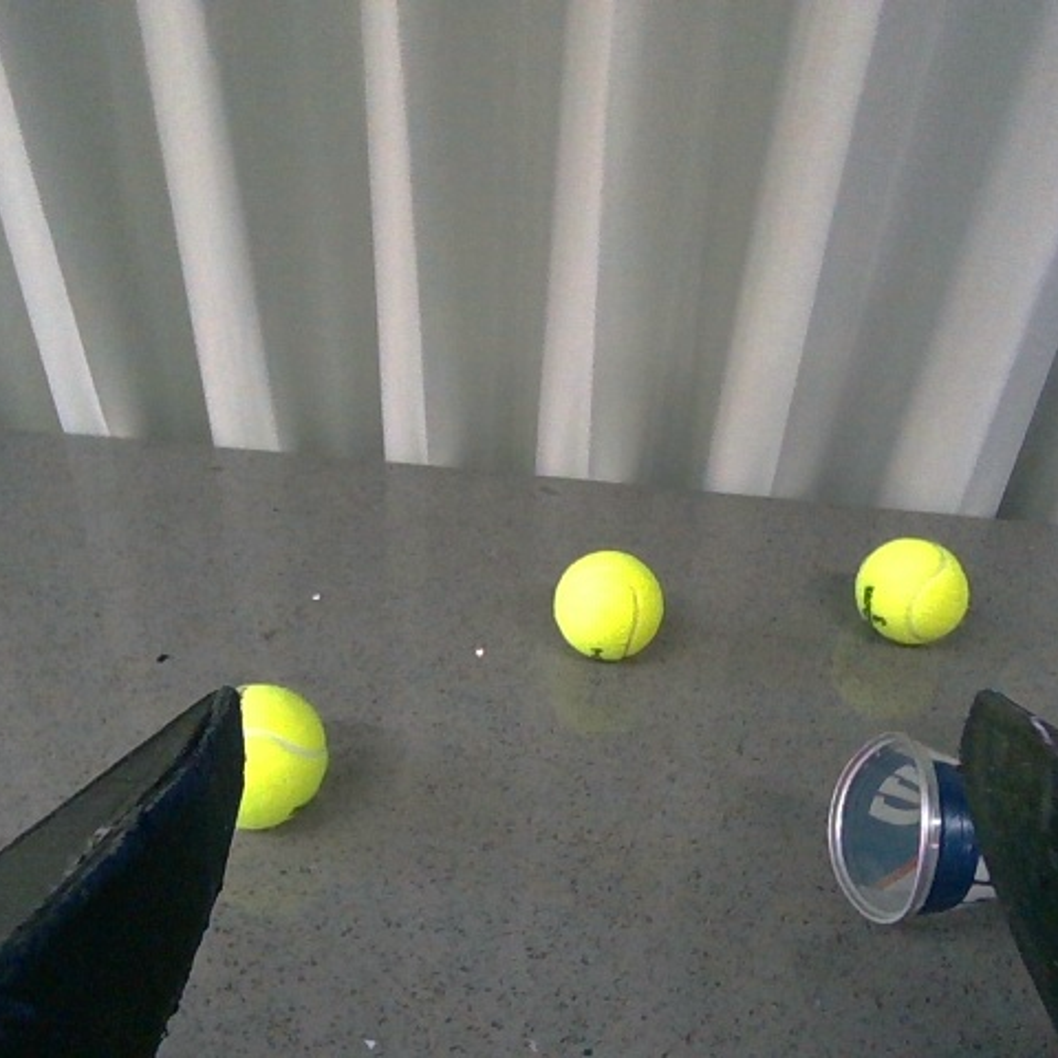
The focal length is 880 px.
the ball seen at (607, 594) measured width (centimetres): 6.6
